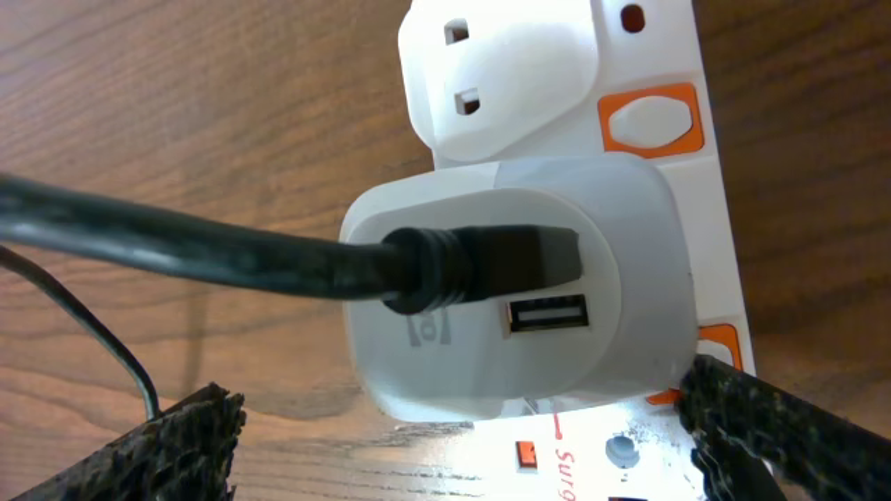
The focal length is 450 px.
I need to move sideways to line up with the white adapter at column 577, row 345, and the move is 22 millimetres right.
